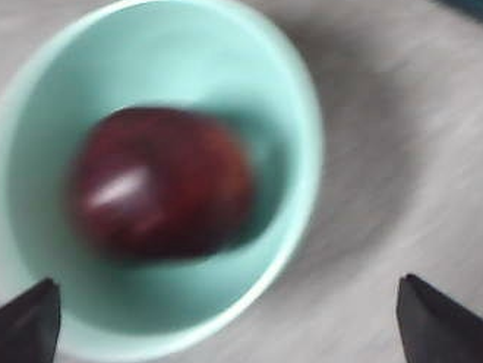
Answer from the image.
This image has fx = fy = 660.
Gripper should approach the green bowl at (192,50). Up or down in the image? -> up
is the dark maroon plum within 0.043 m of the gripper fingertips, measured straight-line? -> no
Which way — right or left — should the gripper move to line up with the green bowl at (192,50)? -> left
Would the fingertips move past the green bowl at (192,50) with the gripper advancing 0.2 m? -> yes
